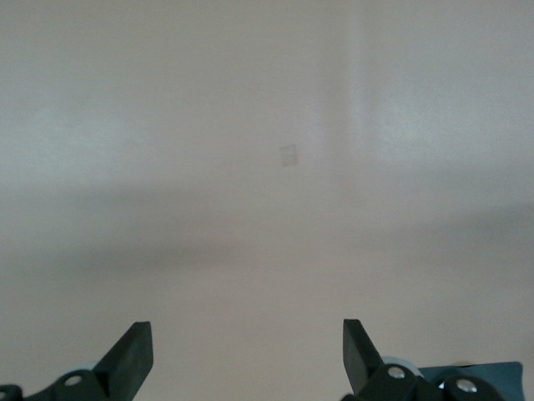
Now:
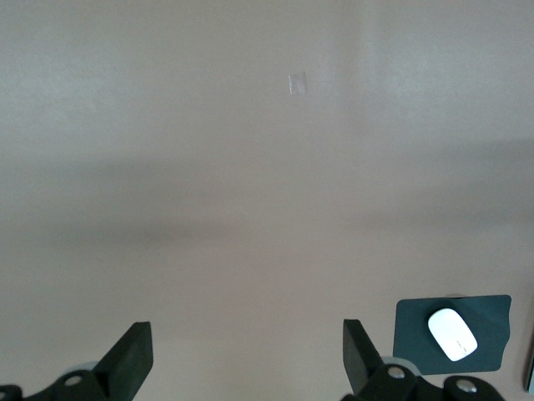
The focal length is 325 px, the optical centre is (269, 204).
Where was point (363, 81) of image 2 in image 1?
[353, 151]
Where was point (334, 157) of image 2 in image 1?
[327, 225]
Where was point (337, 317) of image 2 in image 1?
[338, 388]
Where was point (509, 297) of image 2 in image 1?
[520, 365]
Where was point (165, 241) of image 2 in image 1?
[158, 314]
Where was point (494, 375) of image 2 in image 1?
out of view
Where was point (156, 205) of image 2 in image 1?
[148, 277]
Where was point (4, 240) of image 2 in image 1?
out of view
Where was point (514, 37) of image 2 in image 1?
[496, 107]
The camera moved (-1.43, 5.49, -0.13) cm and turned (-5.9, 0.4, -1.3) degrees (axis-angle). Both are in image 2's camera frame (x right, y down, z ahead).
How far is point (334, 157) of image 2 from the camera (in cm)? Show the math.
Same point in image 1: (327, 225)
Lens distortion: small
Without the rotation = (327, 225) rotated by (5.9, -0.4, 1.3) degrees = (324, 193)
Disparity in y = 193 − 157 = 36 px
Pixels from centre = 193 − 204 = -11 px
Depth = (focal length × move down − pixels from centre × move ahead) ÷ disparity = (325 × 5.49 − (-11) × (-0.13)) ÷ 36 = (1784.25 − 1.43) ÷ 36 = 1782.82 ÷ 36 = 49.5 cm
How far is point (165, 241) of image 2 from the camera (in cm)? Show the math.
Same point in image 1: (158, 314)
Lens distortion: small
Without the rotation = (158, 314) rotated by (5.9, -0.4, 1.3) degrees = (157, 276)
Disparity in y = 276 − 241 = 35 px
Pixels from centre = 276 − 204 = 72 px
Depth = (focal length × move down − pixels from centre × move ahead) ÷ disparity = (325 × 5.49 − 72 × (-0.13)) ÷ 35 = (1784.25 − (-9.36)) ÷ 35 = 1793.61 ÷ 35 = 51.2 cm
